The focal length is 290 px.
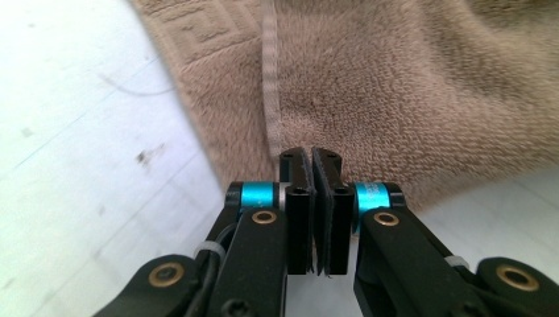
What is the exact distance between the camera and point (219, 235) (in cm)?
7.4

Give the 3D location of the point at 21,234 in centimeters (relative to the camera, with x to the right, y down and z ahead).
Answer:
(-10.4, 3.0, 11.4)

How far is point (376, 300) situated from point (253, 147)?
0.266 ft

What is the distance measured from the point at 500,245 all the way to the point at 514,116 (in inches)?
2.12

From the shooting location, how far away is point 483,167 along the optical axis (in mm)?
120

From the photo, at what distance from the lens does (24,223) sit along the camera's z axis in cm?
11.6

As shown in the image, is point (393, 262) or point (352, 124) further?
point (352, 124)

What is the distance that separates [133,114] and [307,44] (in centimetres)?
9.3

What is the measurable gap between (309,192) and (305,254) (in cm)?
1.8

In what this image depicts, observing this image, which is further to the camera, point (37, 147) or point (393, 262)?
point (37, 147)

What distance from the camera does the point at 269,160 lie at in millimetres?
120

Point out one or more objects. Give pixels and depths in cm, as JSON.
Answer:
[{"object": "towel", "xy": [397, 86], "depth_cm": 13.0}]

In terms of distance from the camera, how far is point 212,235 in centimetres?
7.4

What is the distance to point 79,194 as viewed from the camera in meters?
0.121

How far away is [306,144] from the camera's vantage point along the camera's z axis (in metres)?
0.115

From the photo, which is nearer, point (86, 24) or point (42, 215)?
point (42, 215)

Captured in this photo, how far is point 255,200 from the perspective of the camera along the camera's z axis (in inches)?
3.32

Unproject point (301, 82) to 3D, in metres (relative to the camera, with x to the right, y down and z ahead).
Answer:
(0.010, -0.035, 0.133)
